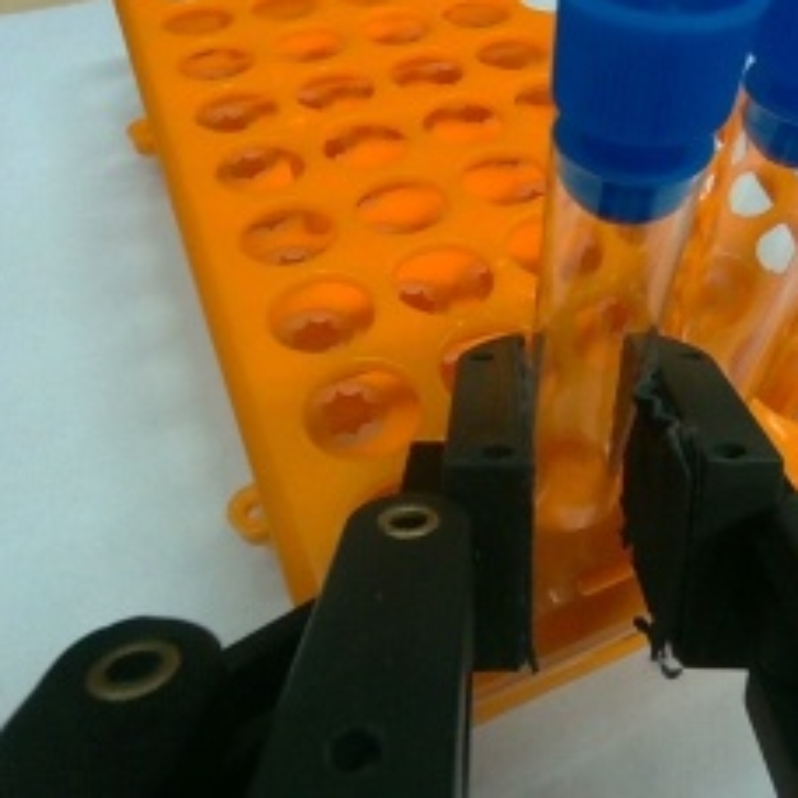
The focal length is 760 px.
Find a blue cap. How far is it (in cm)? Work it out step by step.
Location: (649, 138)
Endpoints: (554, 91), (733, 91)
Size in pixels = 733 − 554 = 179 px
Actual size ≈ 1.2 cm
Depth = focal length × actual size / size in pixels = 760 × 1.2 / 179 = 5.1 cm
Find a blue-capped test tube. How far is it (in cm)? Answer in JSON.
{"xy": [628, 33], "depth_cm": 4.7}
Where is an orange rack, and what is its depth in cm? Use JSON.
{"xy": [344, 71], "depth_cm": 18.3}
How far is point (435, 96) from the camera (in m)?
0.18
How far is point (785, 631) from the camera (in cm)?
7.1
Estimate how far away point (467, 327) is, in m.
0.13
